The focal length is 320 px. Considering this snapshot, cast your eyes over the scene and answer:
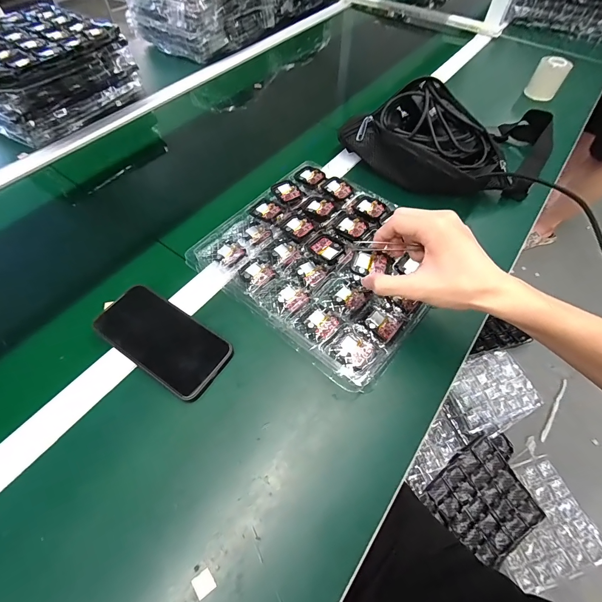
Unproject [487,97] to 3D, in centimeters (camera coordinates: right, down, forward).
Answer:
(44.2, -48.1, 75.6)

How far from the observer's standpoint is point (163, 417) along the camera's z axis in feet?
1.106

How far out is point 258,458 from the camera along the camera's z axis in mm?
321

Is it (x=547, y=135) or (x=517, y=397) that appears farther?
(x=517, y=397)

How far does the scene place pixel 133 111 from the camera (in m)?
0.695

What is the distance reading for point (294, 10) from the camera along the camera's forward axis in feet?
3.068

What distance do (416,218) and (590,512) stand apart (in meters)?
1.141

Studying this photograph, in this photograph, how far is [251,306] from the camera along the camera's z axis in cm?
39.3

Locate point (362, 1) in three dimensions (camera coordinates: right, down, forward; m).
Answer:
(0.196, -0.949, 1.010)

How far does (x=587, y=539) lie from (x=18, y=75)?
161.0cm

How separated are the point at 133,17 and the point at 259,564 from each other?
3.714 ft

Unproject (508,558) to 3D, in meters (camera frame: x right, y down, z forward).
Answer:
(0.538, 0.669, 0.827)

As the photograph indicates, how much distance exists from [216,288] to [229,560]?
28.1cm

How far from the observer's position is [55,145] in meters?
0.606

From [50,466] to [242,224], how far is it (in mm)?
350

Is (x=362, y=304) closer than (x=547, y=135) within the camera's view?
Yes

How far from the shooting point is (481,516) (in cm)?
82.9

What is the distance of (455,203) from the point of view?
517mm

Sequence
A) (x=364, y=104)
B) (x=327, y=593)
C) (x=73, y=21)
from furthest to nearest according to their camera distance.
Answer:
(x=364, y=104)
(x=73, y=21)
(x=327, y=593)

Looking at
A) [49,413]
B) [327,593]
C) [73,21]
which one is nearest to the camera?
[327,593]

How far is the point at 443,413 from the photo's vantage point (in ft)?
3.291

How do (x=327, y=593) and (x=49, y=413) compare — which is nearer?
(x=327, y=593)

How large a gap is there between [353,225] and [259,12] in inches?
30.33
